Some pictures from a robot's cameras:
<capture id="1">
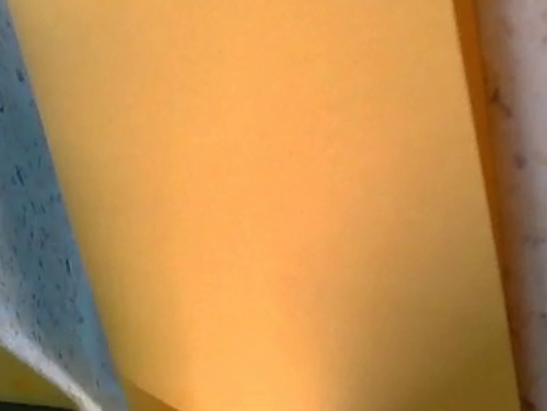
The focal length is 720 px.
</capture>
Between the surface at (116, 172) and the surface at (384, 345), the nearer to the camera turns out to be the surface at (384, 345).
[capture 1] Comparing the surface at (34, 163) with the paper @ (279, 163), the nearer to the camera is the paper @ (279, 163).
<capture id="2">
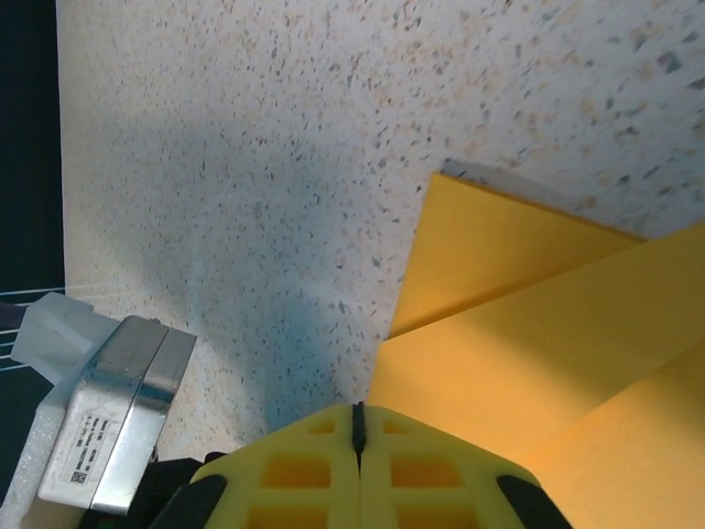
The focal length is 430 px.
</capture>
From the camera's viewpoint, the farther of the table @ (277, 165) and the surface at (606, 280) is the table @ (277, 165).
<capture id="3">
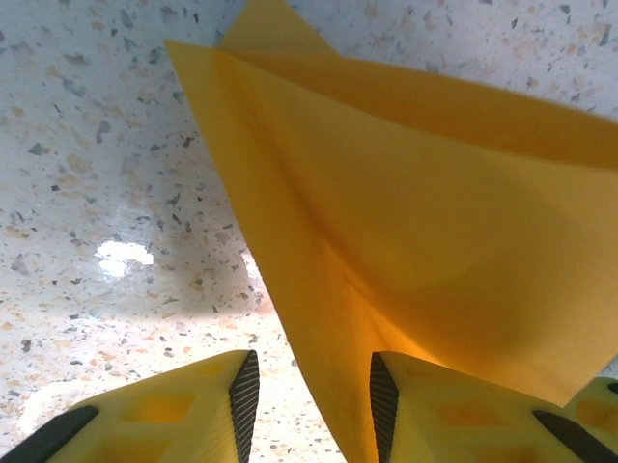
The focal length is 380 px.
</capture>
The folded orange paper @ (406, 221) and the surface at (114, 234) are 3 inches apart.
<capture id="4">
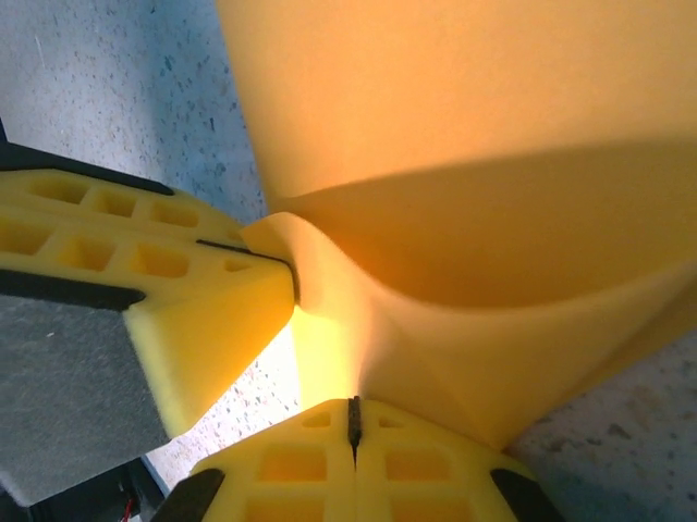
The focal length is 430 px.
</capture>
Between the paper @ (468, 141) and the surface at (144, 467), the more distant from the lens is the surface at (144, 467).
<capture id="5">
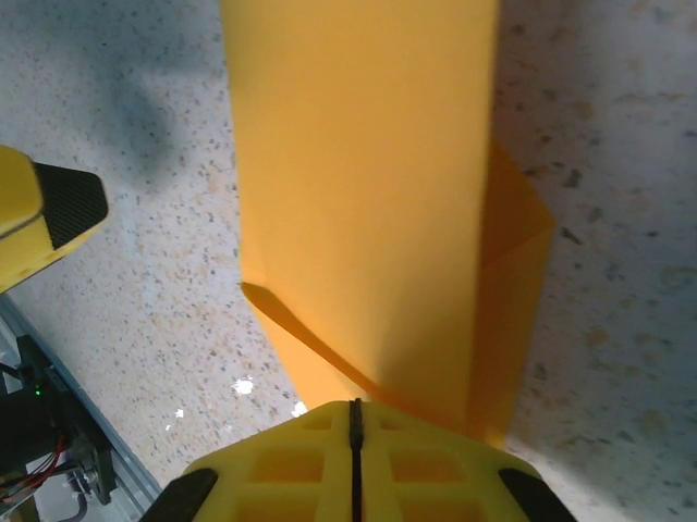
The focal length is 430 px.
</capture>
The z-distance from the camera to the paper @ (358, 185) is 3 inches.
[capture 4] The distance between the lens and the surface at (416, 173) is 3 inches.
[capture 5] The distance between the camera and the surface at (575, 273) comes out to 3 inches.
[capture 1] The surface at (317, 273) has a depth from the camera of 3 inches.
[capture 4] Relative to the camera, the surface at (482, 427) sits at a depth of 3 inches.
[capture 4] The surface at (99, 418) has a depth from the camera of 3 inches.
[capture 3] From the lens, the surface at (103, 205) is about 3 inches away.
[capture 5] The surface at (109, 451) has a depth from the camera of 13 inches.
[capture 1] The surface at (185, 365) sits 5 inches from the camera.
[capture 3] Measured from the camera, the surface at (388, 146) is 3 inches away.
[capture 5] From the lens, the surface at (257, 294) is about 6 inches away.
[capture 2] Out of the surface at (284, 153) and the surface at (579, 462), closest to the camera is the surface at (579, 462).
